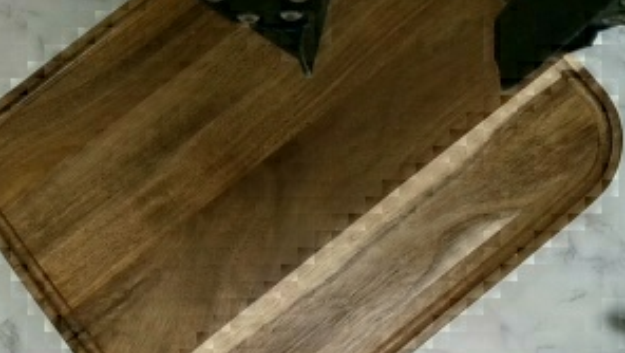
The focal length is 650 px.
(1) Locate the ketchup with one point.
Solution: not in frame
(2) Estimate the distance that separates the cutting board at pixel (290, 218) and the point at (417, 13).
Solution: 174mm
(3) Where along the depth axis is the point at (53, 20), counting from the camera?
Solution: 479mm
